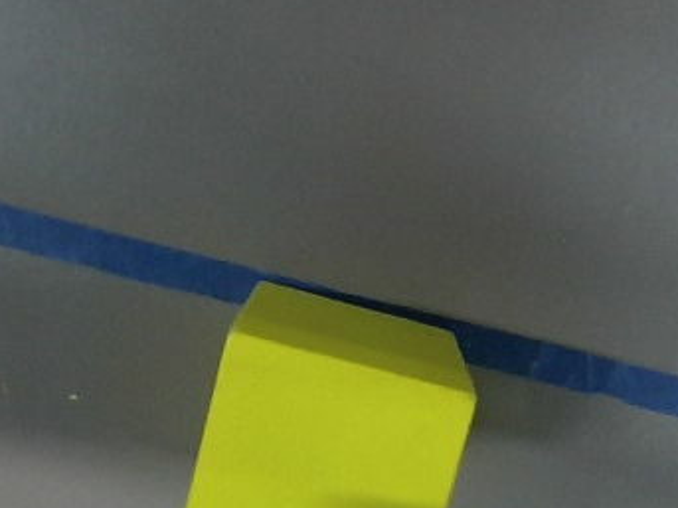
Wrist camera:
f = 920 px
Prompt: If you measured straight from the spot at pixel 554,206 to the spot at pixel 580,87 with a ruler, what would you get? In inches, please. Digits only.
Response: 1.1

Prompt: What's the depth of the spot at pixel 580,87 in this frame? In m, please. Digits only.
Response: 0.214

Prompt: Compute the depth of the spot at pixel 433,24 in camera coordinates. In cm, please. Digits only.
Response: 21.3

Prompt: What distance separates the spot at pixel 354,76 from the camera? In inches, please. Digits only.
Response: 8.5

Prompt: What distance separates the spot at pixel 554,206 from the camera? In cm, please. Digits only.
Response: 21.8

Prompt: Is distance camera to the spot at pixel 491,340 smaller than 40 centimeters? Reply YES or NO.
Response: YES

